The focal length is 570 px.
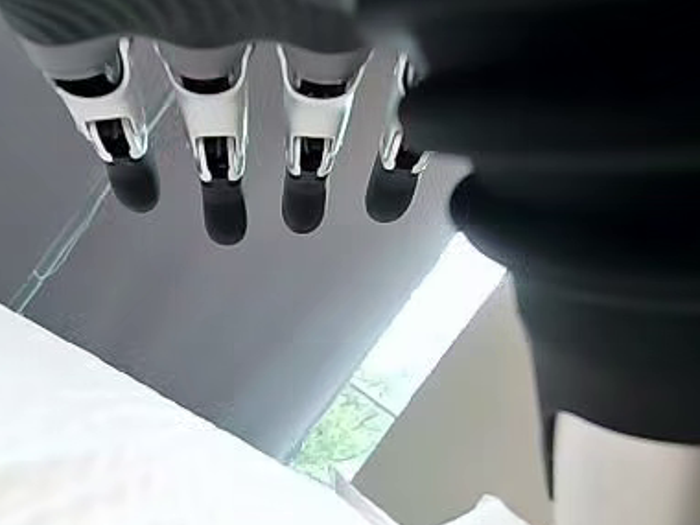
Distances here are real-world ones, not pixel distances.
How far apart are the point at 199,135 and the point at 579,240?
133mm

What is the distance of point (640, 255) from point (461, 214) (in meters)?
0.02

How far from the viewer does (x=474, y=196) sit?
0.242 ft

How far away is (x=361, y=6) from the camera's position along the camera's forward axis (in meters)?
0.07

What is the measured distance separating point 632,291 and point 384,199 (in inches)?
5.13

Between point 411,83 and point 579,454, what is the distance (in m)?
0.06

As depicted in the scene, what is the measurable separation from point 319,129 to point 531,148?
11.3 centimetres

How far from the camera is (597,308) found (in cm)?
6.8

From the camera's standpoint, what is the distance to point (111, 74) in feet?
0.45

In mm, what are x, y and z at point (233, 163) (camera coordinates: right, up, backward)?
(-36, 30, -181)

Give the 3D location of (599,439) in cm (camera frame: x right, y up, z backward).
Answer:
(3.4, -2.4, -7.9)

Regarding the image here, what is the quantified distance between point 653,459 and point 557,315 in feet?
0.08

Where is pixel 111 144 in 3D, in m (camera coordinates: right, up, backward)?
(-0.068, 0.033, -0.167)

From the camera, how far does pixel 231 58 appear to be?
145 millimetres

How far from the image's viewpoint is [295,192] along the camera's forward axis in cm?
19.5

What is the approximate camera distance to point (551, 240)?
0.07m

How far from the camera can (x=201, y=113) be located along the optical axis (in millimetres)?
166

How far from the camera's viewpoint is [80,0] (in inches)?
3.28
